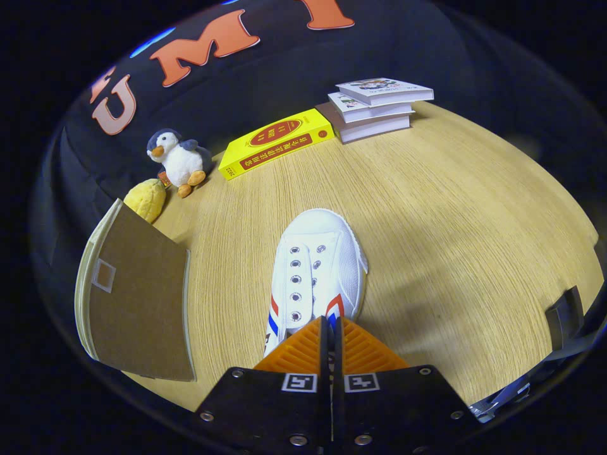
[request] The spot at (272,378) or the white canvas shoe at (318,272), farther from camera?
[reply] The white canvas shoe at (318,272)
[request] Work out how far the spot at (187,337) is from the camera's viewpoint.
[reply] Approximately 222 mm
[request] Who is nearer to the camera, the spot at (355,310) or the spot at (473,155)?
[reply] The spot at (355,310)
